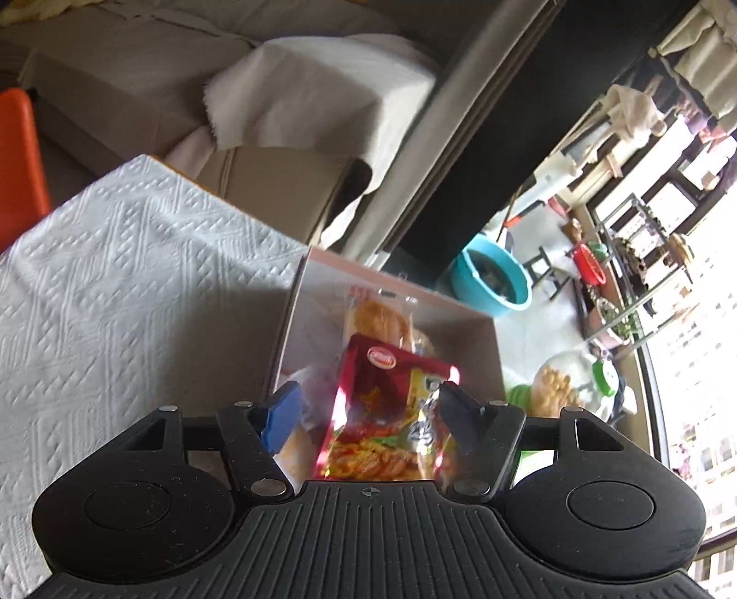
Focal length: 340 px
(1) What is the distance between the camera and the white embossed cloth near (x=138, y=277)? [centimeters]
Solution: The white embossed cloth near (x=138, y=277) sits 26.0cm from the camera.
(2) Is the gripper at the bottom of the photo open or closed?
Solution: It is open.
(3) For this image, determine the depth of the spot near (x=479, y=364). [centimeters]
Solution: The spot near (x=479, y=364) has a depth from the camera of 33.3cm.
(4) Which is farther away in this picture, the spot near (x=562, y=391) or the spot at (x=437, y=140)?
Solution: Between the spot near (x=562, y=391) and the spot at (x=437, y=140), the greater distance from the camera belongs to the spot at (x=437, y=140).
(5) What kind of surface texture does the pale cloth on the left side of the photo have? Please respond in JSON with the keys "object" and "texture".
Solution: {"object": "pale cloth", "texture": "raised geometric pattern"}
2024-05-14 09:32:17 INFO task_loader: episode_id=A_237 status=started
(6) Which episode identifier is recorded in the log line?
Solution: A_237
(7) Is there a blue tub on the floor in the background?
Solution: Yes, a blue tub is standing on the floor in the background.
